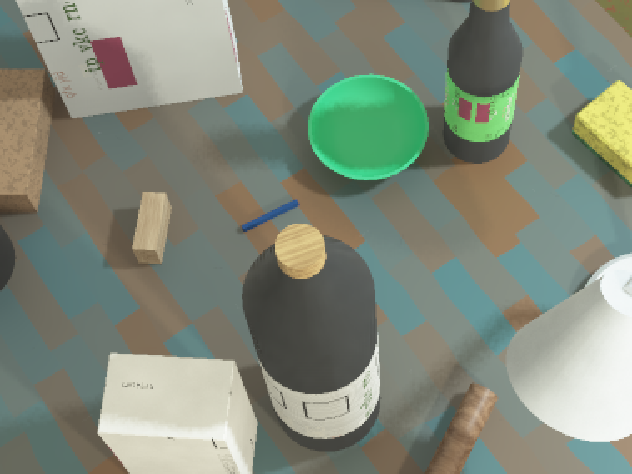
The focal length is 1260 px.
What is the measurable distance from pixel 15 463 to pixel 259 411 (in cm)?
20.3

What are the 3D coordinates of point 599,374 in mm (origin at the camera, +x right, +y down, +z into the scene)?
(182, 88, 810)

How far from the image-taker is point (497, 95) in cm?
102.4

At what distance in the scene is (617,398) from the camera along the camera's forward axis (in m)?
0.819

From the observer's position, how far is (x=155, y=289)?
1096mm

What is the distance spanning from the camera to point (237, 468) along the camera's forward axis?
94.3 cm

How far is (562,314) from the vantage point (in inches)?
32.57

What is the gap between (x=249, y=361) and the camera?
1.064m

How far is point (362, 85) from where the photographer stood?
1.145 metres

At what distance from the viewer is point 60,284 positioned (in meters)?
1.104

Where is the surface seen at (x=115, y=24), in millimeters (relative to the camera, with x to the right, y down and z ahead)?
(-165, -176, 1048)

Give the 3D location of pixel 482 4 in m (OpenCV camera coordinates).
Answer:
(0.124, -0.172, 0.935)

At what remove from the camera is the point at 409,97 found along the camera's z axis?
113.3 centimetres
